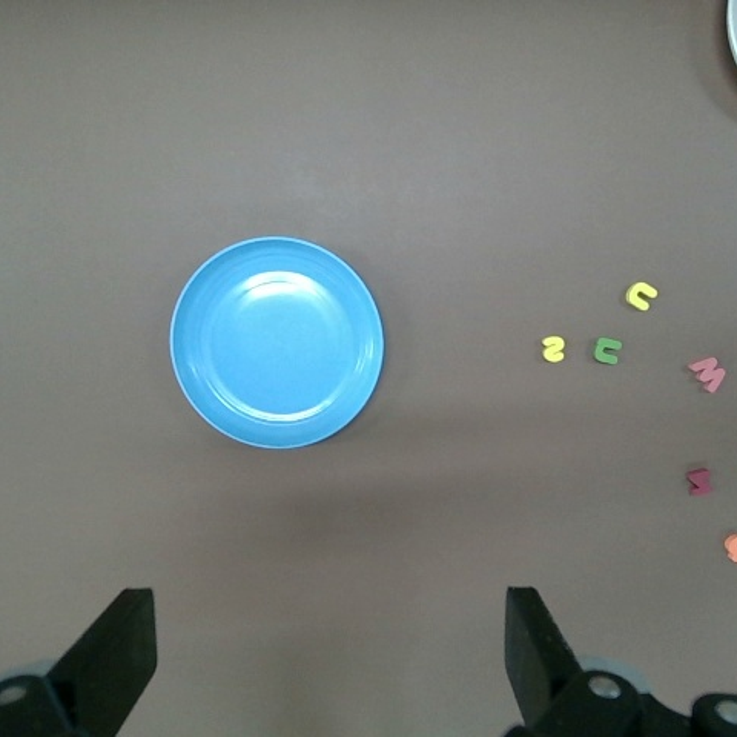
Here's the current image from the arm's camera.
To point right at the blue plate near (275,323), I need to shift 80 mm left and 76 mm up.
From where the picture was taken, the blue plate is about 566 mm away.
